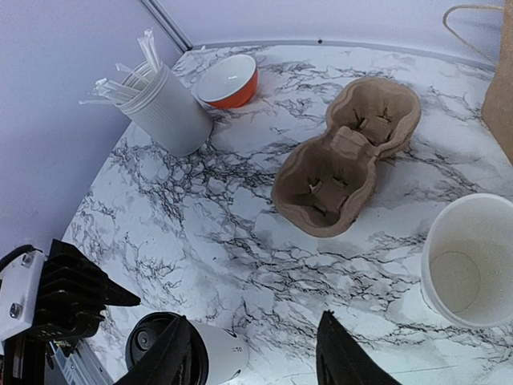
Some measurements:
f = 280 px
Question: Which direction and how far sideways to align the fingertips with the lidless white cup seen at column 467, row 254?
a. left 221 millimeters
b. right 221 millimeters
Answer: b

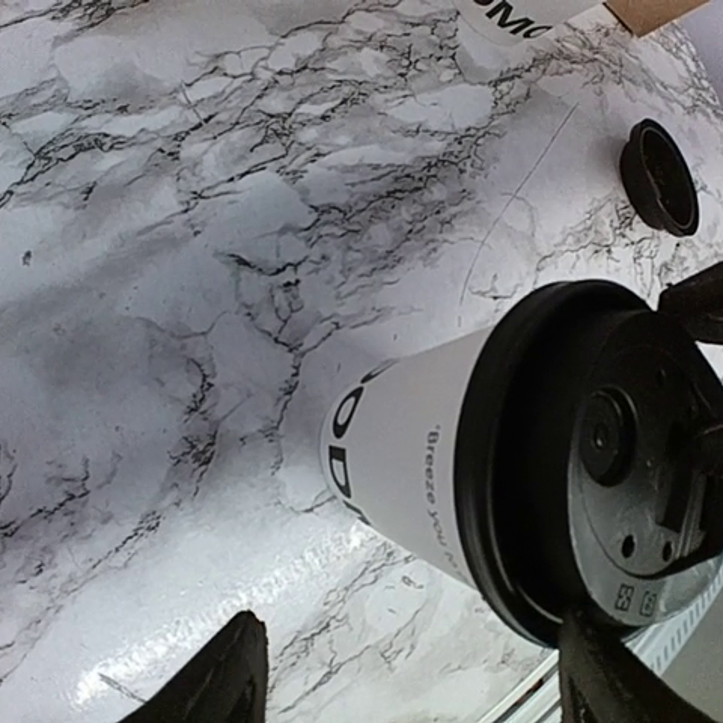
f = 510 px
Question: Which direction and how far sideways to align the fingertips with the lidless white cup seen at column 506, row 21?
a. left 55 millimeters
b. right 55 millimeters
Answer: b

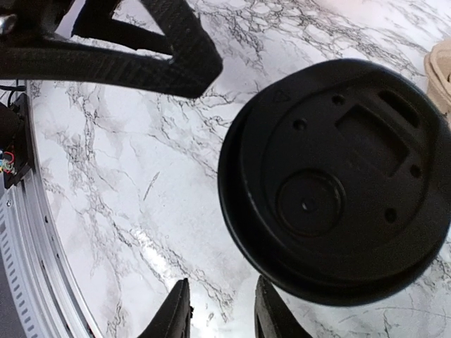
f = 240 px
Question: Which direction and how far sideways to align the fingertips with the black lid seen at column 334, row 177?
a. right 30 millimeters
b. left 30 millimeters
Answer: a

